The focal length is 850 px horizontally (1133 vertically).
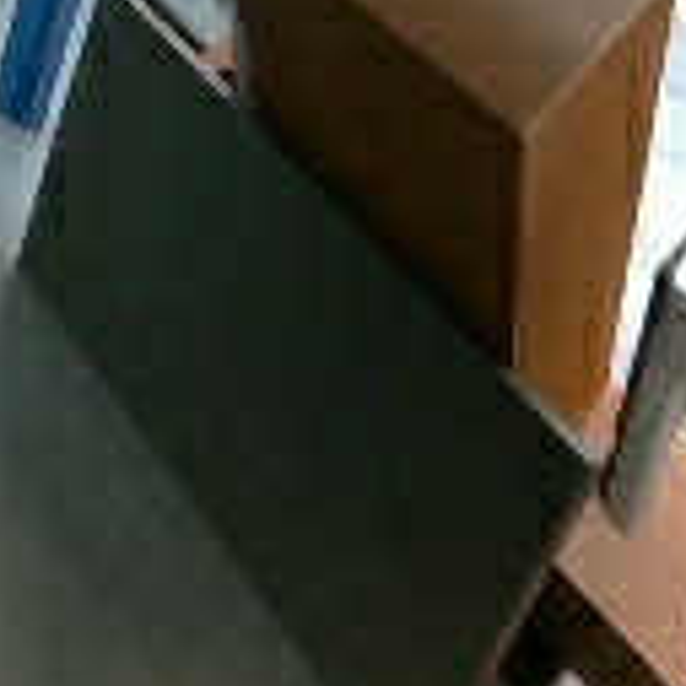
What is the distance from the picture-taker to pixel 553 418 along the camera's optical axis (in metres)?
0.117

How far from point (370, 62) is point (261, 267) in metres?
0.038

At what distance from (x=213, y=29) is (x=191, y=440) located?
0.370 meters

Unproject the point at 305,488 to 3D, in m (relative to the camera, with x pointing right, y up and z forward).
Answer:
(-0.006, -0.018, 0.138)

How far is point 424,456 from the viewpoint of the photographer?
0.414 ft

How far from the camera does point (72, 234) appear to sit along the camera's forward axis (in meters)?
0.173

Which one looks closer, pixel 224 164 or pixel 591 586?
pixel 224 164

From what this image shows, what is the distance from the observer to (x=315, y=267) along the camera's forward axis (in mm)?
139

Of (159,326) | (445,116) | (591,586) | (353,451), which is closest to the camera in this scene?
(445,116)

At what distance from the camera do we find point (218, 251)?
0.151 meters

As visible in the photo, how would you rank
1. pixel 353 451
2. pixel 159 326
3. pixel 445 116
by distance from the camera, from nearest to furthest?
1. pixel 445 116
2. pixel 353 451
3. pixel 159 326

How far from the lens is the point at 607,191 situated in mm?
124

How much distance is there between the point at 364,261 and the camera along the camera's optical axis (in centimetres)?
13.3

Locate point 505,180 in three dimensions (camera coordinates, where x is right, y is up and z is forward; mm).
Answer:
(20, 15, 103)

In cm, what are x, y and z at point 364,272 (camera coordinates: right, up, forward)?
(0.4, 0.8, 13.3)

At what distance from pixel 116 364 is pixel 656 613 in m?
0.129

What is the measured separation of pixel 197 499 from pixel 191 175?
0.043m

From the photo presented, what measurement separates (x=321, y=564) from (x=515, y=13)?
69mm

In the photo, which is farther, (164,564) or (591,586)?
(591,586)

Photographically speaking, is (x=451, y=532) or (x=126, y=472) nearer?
(x=451, y=532)

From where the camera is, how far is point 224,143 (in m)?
0.151

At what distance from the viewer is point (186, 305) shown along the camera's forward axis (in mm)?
155
